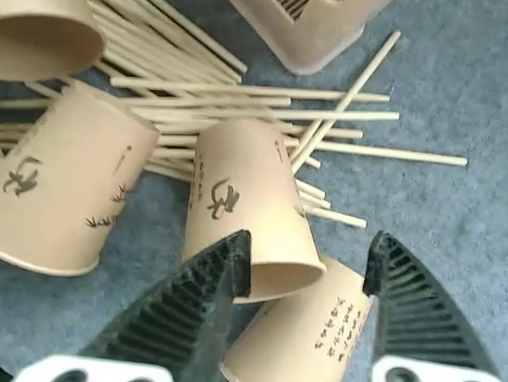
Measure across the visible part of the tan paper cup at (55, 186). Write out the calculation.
Physical size ≈ 9.1 cm
Edges: (17, 264), (102, 92)
Size in the image = √((102 − 17)² + (264 − 92)²) = 192 px
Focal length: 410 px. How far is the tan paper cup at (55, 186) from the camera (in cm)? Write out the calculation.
Distance from the camera = focal length × physical size ÷ size in the image = 410 × 9.1 ÷ 192 = 19.4 cm
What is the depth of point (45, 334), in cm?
25.8
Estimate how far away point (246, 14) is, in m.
0.28
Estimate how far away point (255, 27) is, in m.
0.29
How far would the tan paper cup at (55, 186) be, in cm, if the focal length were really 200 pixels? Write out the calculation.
Distance from the camera = focal length × physical size ÷ size in the image = 200 × 9.1 ÷ 192 = 9.5 cm
